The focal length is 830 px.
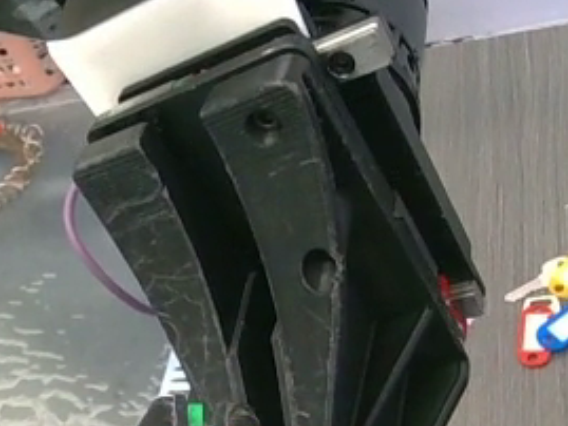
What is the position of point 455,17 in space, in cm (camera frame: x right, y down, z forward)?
(16.9, -19.3, 87.8)

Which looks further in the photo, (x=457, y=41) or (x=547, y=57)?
(x=457, y=41)

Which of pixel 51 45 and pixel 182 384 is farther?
pixel 182 384

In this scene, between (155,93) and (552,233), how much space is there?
49.3 cm

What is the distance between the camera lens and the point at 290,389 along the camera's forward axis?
0.592ft

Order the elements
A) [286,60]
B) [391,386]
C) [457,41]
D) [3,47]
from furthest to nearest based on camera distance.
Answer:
[3,47] → [457,41] → [391,386] → [286,60]

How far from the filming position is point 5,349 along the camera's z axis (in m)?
0.721

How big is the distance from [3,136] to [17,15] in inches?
32.29

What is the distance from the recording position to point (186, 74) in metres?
0.196

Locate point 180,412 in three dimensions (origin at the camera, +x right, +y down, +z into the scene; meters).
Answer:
(-0.017, 0.032, 0.131)

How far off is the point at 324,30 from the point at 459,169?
485mm

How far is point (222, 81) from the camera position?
0.606ft

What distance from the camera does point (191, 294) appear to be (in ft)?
0.624

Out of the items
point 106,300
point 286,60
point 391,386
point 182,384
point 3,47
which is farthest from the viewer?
point 3,47

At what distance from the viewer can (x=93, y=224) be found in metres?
0.802

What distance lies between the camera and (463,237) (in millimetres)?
221

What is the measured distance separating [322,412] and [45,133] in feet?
2.687

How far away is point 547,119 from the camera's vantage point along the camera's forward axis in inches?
28.06

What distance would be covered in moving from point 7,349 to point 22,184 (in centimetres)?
22.0

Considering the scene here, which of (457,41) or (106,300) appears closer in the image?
(106,300)

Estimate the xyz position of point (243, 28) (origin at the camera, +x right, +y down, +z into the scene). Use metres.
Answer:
(-0.009, -0.041, 0.193)

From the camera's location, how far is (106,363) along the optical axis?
0.672 m

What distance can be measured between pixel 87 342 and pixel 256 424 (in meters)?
0.596
